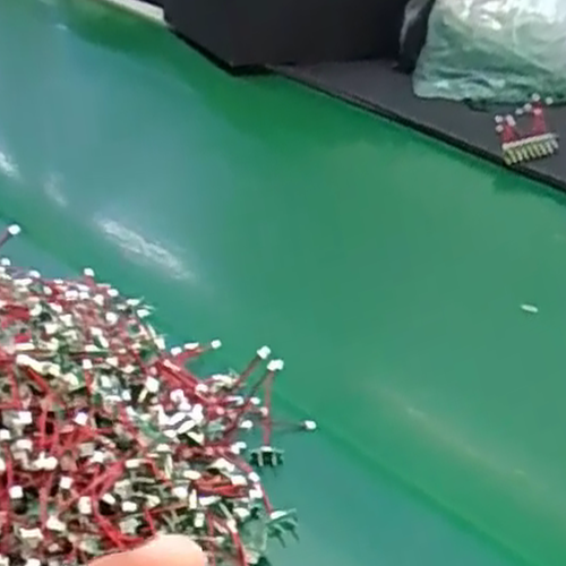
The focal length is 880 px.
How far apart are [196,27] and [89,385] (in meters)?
0.77

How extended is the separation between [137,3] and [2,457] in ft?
2.72

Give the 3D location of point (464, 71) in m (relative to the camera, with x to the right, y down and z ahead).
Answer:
(0.193, -0.219, 0.958)

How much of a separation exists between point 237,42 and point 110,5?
0.17 meters

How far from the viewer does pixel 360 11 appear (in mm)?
1089

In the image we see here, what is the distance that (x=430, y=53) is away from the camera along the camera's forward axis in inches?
37.74

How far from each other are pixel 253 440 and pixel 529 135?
49.5 cm

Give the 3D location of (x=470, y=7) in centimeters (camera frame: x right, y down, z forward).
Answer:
(19.5, -28.2, 95.0)

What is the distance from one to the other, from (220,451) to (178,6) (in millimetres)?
731

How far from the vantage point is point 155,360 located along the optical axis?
0.43 meters

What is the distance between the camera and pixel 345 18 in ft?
3.58

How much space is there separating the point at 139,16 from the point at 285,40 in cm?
17.6

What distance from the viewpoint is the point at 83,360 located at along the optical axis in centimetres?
39.2

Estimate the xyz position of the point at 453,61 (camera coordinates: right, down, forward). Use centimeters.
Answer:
(18.2, -23.1, 96.4)

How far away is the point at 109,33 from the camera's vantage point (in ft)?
3.77

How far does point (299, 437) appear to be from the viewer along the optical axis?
44.8cm

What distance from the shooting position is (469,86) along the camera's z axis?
958 mm

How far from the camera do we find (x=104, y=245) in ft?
2.83
